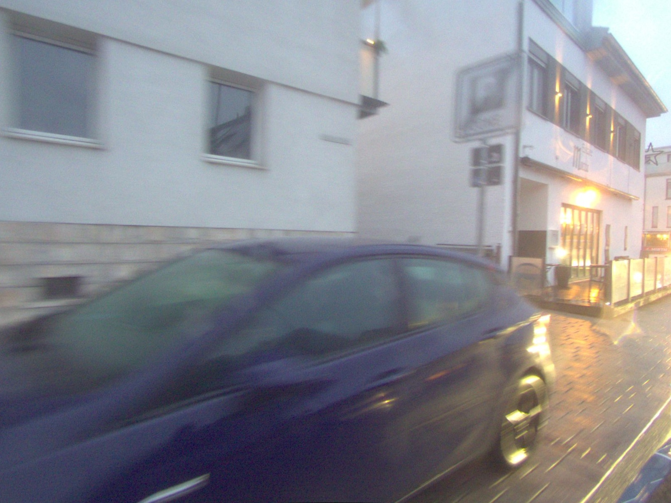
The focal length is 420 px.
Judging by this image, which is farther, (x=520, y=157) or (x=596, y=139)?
(x=596, y=139)

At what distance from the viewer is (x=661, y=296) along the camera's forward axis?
11317 millimetres

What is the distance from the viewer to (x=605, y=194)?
49.5 ft

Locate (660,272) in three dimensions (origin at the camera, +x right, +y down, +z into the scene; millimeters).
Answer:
(8390, 510, 10792)

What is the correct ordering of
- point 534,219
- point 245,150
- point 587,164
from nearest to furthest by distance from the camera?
1. point 245,150
2. point 534,219
3. point 587,164

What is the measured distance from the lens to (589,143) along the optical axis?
1358cm

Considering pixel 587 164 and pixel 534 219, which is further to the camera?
pixel 587 164

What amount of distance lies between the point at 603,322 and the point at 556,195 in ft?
16.2

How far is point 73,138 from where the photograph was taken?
4.49m

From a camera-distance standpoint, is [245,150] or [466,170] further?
[466,170]

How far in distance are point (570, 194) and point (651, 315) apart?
16.3 ft

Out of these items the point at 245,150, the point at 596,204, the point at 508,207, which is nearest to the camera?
the point at 245,150

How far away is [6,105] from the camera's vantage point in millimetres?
3994

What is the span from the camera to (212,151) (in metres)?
5.37

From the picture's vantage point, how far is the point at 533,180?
11.3 metres

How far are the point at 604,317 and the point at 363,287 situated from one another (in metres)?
6.72

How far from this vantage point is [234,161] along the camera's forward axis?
18.4 feet

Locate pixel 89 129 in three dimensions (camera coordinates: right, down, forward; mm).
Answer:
(-2671, -1273, 4494)

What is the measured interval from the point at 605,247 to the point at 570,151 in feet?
16.0

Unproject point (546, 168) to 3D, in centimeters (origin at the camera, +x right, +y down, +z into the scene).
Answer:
(563, -213, 1112)

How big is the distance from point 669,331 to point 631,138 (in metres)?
13.7

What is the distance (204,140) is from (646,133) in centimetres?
2172

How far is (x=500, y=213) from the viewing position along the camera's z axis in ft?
32.1
